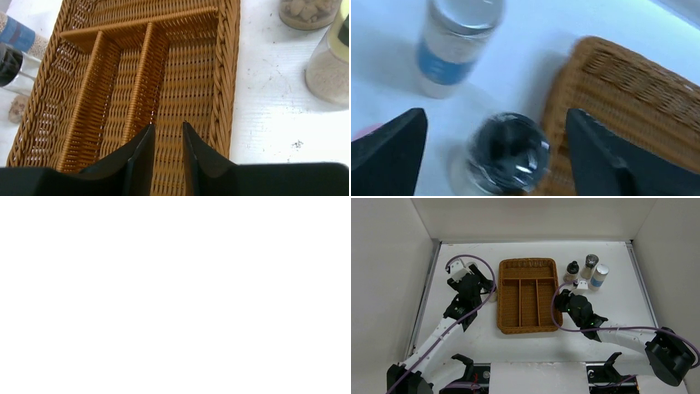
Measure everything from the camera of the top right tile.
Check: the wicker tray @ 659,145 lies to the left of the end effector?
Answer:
No
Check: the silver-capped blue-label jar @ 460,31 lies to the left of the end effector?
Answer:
Yes
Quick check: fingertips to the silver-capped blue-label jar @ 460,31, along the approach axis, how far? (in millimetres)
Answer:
111 millimetres
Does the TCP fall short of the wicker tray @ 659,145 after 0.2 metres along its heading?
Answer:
No
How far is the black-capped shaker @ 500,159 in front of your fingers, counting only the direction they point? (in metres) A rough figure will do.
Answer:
0.04 metres
